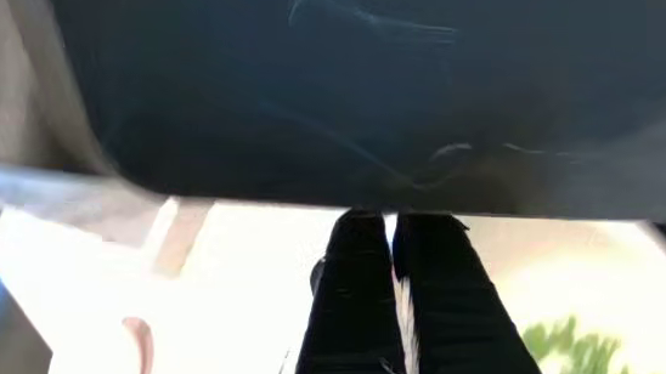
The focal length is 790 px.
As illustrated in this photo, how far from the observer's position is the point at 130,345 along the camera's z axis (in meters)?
0.844

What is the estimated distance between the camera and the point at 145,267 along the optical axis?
0.851 metres

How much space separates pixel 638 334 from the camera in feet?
1.318

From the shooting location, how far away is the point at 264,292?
0.728m

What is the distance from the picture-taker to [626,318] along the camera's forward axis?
408 millimetres

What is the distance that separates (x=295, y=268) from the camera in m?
0.708

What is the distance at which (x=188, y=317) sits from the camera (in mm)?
793

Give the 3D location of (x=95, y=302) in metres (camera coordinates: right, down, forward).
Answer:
(-0.278, 0.138, 0.922)

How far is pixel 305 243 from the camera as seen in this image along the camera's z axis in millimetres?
710

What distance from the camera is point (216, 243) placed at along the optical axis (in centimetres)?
80.4
